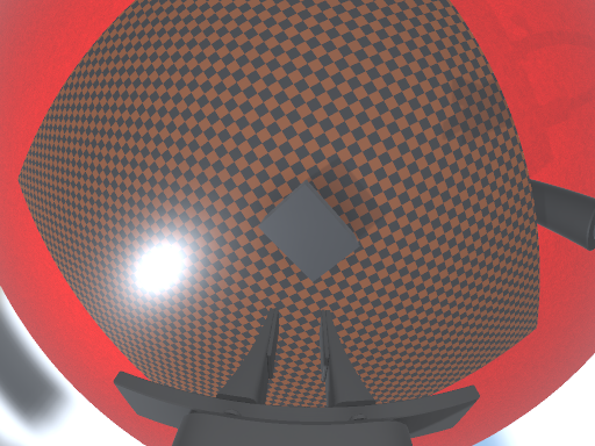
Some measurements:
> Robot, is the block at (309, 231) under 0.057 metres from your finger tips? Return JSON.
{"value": false}
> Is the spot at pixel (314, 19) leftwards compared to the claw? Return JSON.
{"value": false}
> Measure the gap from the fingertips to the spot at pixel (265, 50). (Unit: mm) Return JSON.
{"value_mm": 227}
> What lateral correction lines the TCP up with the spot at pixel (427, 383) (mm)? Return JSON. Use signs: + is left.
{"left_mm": -211}
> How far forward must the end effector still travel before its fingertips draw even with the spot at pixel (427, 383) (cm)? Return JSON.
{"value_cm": 13}
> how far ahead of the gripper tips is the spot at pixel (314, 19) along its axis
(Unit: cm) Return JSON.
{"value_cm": 15}
